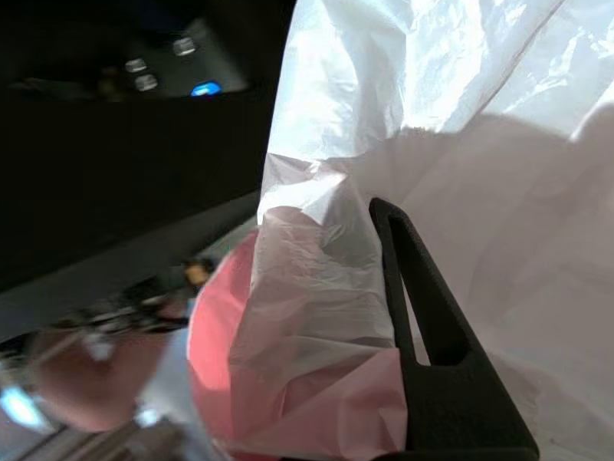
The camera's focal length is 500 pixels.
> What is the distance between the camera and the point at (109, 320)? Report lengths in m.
0.383 meters
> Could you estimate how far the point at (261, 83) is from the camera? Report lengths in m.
0.263 meters
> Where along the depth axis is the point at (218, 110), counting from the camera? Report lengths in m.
0.215 meters
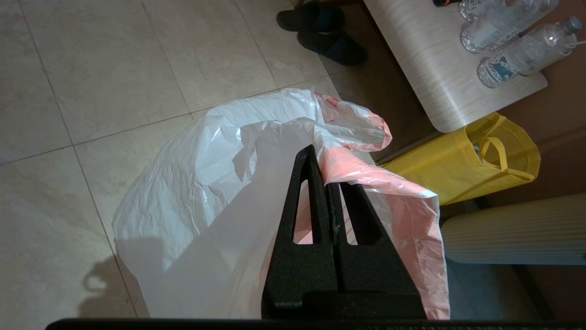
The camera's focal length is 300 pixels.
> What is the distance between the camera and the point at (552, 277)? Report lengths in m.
1.049 meters
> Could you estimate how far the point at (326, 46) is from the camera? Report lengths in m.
1.081 meters
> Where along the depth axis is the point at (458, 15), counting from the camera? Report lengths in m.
0.754 meters
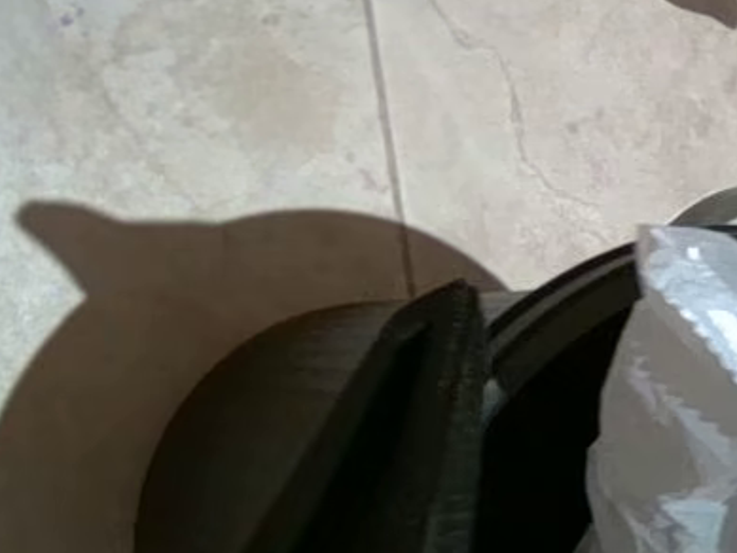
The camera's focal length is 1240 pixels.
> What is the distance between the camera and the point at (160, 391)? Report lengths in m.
0.552 meters
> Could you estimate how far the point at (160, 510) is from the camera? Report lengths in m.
0.524 meters
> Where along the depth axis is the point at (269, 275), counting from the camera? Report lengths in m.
0.570 meters
